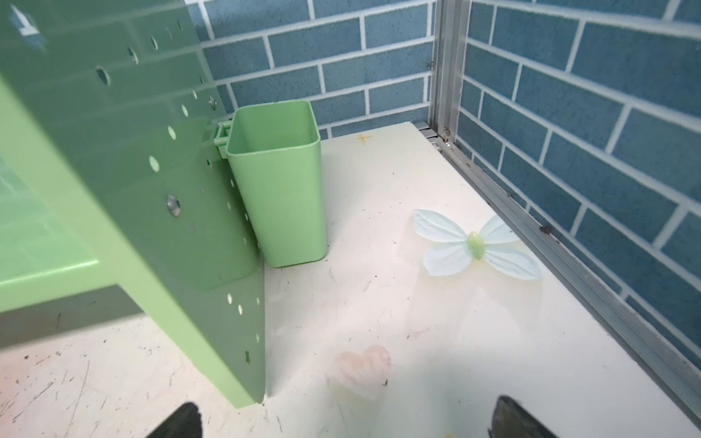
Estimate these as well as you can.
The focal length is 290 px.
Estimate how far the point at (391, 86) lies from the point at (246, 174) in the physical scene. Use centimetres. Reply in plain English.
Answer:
As the crow flies, the point at (246, 174) to the point at (391, 86) is 33.8 cm.
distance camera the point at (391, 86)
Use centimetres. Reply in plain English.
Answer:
The point at (391, 86) has a depth from the camera of 46.4 cm.
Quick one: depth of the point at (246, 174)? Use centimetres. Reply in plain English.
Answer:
Seen from the camera, the point at (246, 174) lies at a depth of 19.4 cm.
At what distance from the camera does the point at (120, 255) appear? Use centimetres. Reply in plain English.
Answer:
The camera sees the point at (120, 255) at a depth of 9.0 cm.
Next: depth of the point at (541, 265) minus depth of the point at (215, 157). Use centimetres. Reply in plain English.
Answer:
How much farther the point at (541, 265) is than the point at (215, 157) from the camera: 3.3 cm.
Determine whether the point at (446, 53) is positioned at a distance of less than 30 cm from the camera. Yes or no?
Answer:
no
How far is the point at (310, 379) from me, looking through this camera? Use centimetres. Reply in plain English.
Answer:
In this image, the depth of the point at (310, 379) is roughly 18.1 cm.
